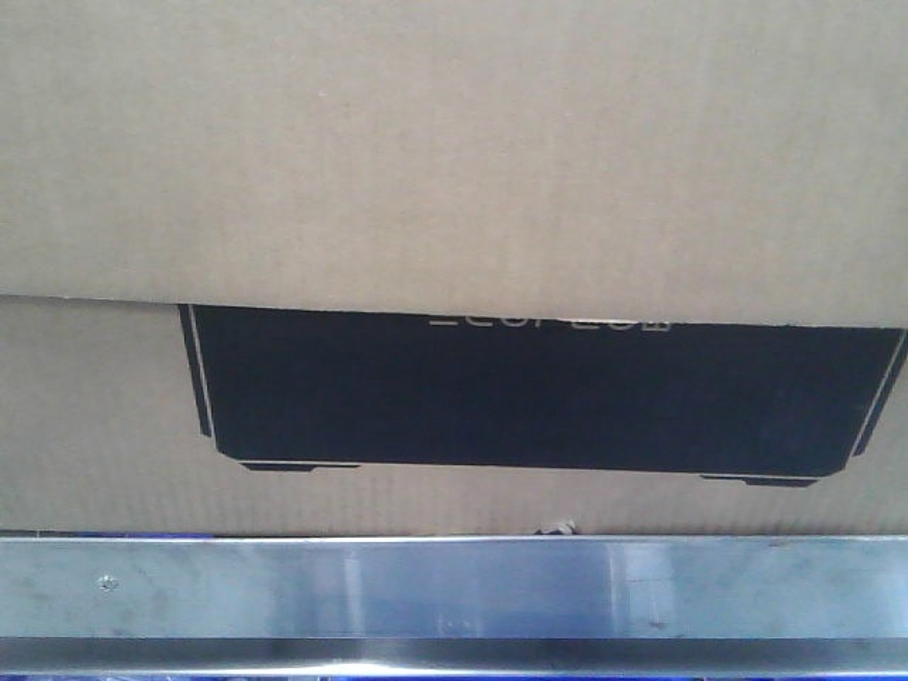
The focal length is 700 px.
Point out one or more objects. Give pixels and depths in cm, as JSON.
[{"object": "brown cardboard box black print", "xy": [331, 315], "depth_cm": 24.0}]
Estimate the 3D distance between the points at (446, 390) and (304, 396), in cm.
5.2
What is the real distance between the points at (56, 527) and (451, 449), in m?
0.172
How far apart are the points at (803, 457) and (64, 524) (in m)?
0.301
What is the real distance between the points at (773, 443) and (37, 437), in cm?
28.2
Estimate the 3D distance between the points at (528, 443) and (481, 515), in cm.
4.2
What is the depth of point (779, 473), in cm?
27.6
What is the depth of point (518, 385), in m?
0.255
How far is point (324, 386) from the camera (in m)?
0.254
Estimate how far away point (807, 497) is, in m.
0.283
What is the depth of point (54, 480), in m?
0.277
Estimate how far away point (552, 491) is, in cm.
28.1
